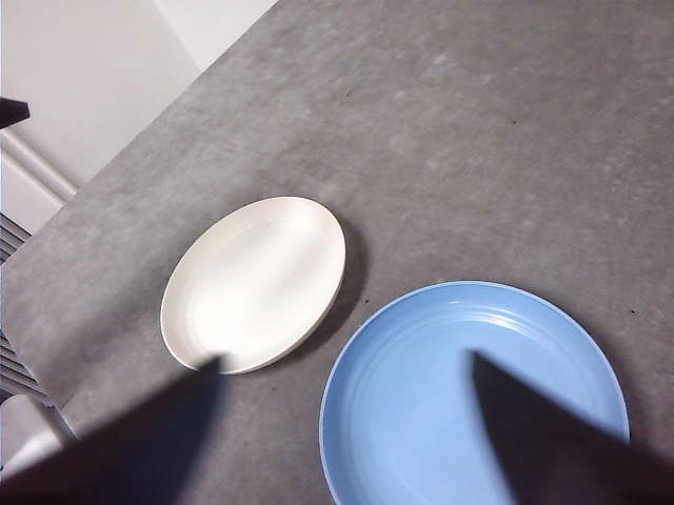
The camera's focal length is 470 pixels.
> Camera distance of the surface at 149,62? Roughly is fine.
Somewhere near 1356 mm.
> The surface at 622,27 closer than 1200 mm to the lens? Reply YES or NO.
YES
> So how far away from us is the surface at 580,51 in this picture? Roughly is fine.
About 508 mm from the camera.
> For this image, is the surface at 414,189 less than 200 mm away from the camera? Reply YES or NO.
NO
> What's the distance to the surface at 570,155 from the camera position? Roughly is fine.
The camera is 434 mm from the surface at 570,155.
